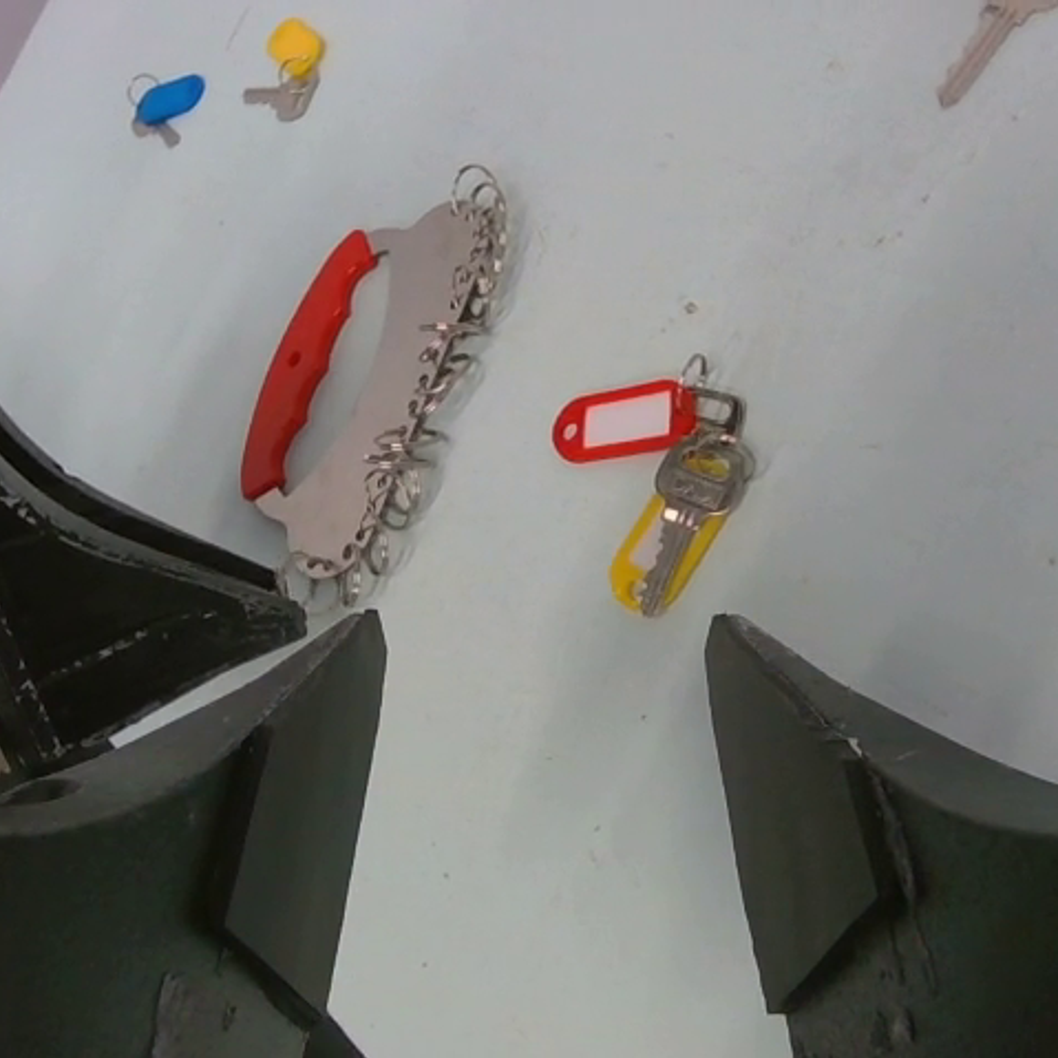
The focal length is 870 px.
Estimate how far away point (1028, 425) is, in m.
0.211
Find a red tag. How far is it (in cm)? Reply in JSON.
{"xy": [646, 418], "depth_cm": 26.0}
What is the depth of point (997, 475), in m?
0.212
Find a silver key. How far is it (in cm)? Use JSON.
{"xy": [975, 56], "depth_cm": 24.2}
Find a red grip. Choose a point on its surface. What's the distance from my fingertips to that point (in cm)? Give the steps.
Where the fingertips would meet: pixel (544, 633), depth ≈ 14.9 cm
Red grip: pixel (299, 369), depth ≈ 34.3 cm
Forward = object depth - fingertip depth = 34.3 - 14.9 = 19.4 cm
Right of the fingertips ≈ -9.9 cm
Down from the fingertips ≈ -8.3 cm
Distance = sqrt(forward^2 + right^2 + down^2) = sqrt(19.4^2 + (-9.9)^2 + (-8.3)^2) = 23.3 cm
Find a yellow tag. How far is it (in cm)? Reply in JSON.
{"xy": [299, 49], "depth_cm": 40.4}
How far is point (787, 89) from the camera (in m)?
0.270
